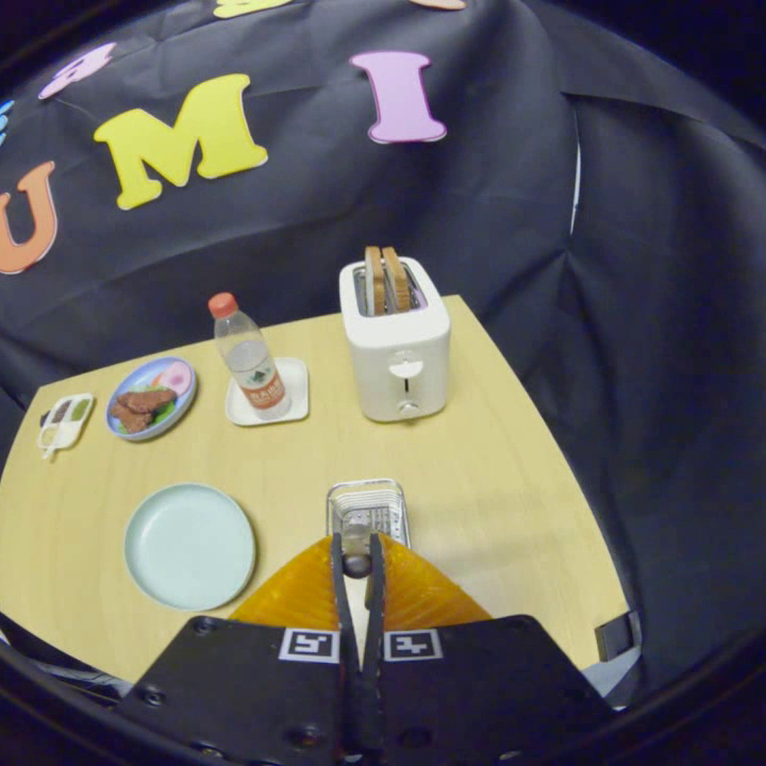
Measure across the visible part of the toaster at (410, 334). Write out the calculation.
True size ~ 11.3 cm
Edge pixels: (349, 347), (449, 327)
Apparent size = sqrt((449 - 349)**2 + (347 - 327)**2) = 102 px
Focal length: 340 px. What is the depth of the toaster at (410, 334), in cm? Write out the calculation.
Distance = focal length * true size / apparent size = 340 * 11.3 / 102 = 37.7 cm
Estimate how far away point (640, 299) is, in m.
0.505
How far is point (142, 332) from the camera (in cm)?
74.0
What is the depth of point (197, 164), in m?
0.483
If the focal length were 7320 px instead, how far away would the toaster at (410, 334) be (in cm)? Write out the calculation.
Distance = focal length * true size / apparent size = 7320 * 11.3 / 102 = 810.9 cm
